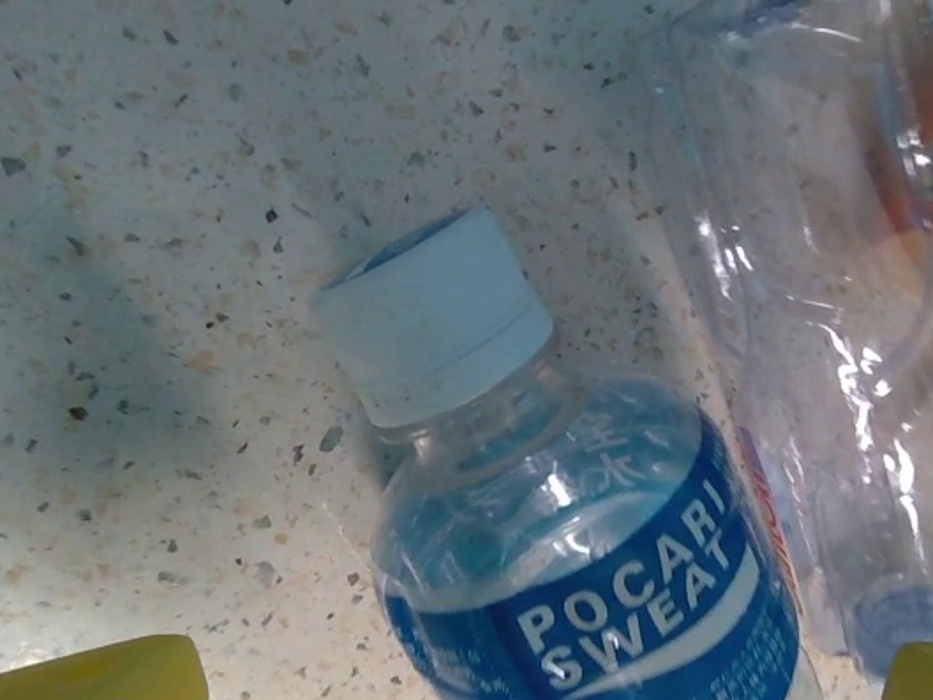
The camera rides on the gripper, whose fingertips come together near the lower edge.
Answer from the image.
Measured from the fingertips, the blue-labelled Pocari Sweat bottle at column 588, row 600 is 1.3cm away.
